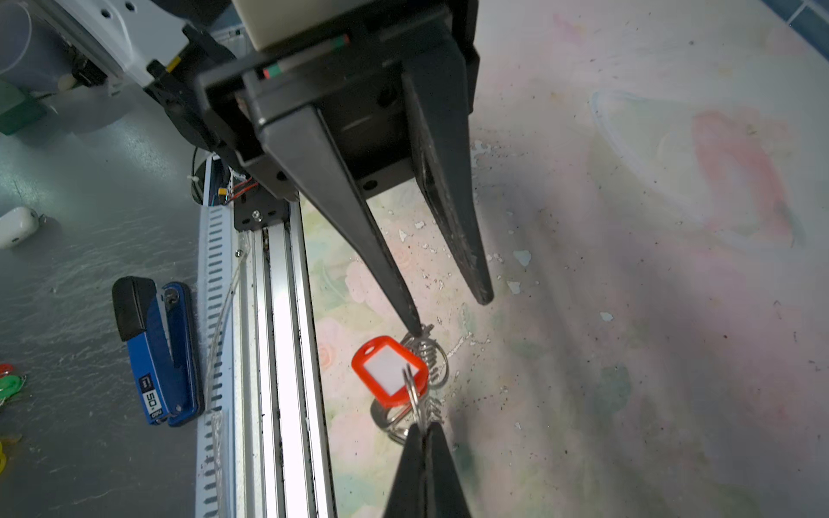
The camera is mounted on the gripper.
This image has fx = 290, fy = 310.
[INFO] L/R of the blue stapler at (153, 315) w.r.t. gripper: left
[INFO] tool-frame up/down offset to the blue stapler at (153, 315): down 9.5 cm
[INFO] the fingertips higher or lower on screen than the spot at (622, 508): higher
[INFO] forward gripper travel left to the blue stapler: 19.5 cm
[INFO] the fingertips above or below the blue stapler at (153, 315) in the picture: below
